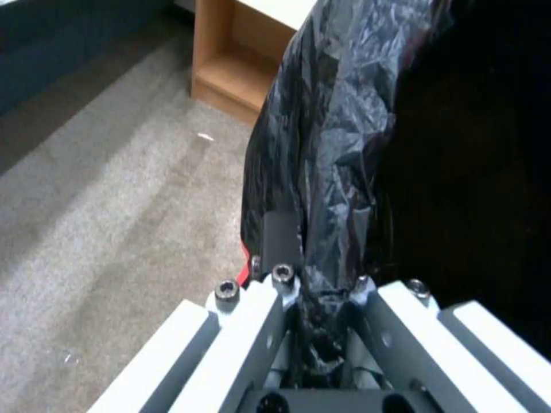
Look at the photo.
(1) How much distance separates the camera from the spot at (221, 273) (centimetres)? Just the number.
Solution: 63.4
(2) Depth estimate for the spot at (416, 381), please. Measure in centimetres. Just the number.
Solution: 6.8
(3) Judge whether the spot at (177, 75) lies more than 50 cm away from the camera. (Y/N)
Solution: Y
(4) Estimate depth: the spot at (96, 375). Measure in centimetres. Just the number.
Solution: 46.2
